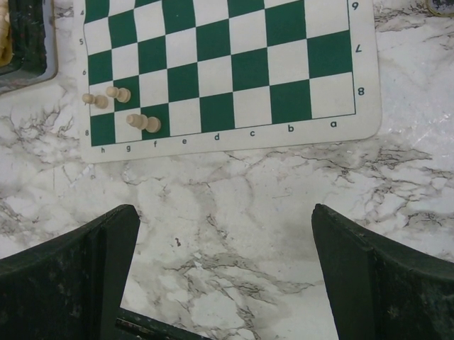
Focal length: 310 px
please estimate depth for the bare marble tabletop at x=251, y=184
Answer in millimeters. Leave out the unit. 298
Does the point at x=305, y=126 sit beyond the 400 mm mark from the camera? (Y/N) N
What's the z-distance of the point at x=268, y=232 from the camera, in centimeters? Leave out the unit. 29.2
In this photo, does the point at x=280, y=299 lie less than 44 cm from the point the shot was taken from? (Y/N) Y
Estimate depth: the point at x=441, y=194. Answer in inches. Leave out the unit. 9.4
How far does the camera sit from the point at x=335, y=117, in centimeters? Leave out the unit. 26.8
